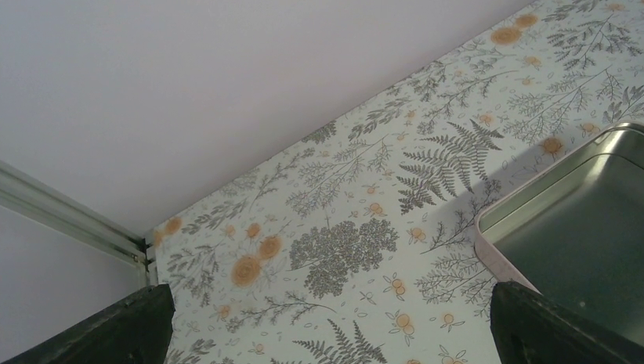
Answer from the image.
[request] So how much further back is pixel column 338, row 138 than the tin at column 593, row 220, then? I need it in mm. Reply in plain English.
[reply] Taking the tin at column 593, row 220 as the reference, pixel column 338, row 138 is farther away by 165 millimeters.
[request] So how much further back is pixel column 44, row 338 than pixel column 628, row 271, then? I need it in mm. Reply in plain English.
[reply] Taking pixel column 628, row 271 as the reference, pixel column 44, row 338 is farther away by 48 millimeters.
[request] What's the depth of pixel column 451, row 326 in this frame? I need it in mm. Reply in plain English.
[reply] The distance between the lens and pixel column 451, row 326 is 313 millimeters.
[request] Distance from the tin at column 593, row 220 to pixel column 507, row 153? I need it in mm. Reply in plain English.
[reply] distance from pixel column 507, row 153 to the tin at column 593, row 220 is roughly 107 millimeters
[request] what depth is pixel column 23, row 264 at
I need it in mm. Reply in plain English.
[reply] Pixel column 23, row 264 is at a depth of 360 millimeters.
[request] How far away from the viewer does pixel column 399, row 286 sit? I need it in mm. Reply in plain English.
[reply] In this image, the depth of pixel column 399, row 286 is roughly 348 millimeters.
